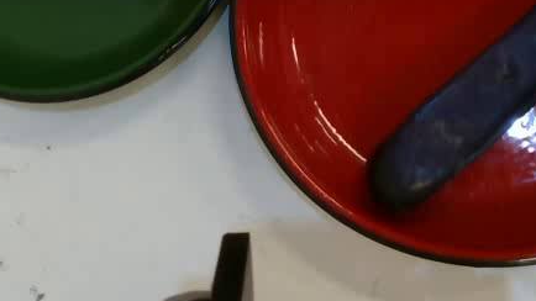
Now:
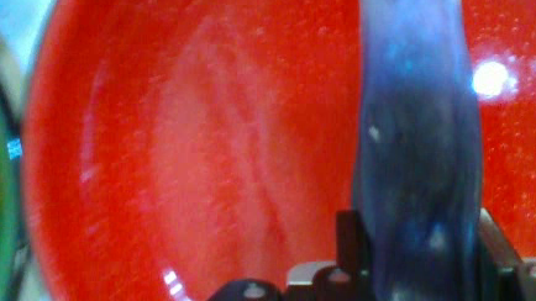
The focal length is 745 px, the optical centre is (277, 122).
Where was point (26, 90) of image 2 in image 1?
out of view
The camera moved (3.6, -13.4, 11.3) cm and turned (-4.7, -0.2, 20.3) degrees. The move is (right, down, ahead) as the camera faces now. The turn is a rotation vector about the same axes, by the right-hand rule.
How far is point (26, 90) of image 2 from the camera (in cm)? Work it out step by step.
Match in image 1: out of view, so can't triangulate
Depth: about 24.5 cm
